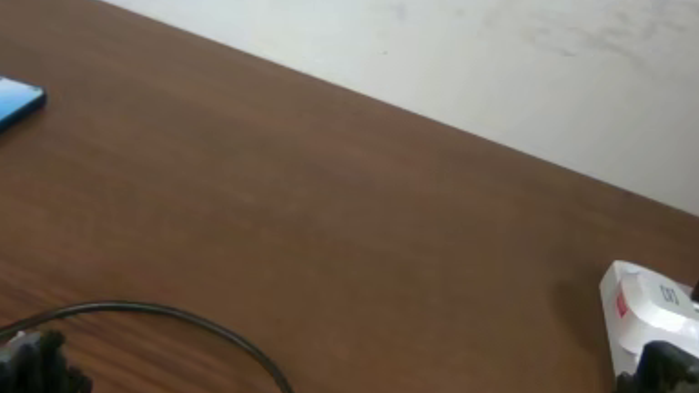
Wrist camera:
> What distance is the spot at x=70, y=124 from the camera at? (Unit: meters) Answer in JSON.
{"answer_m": 0.439}
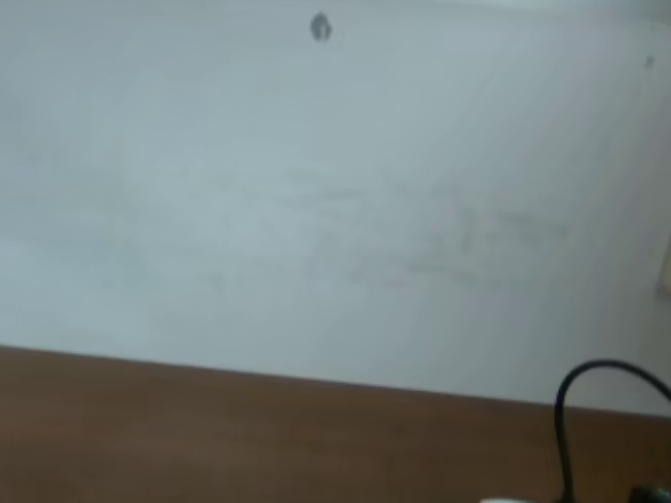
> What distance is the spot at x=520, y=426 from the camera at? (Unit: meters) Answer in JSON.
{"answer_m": 0.639}
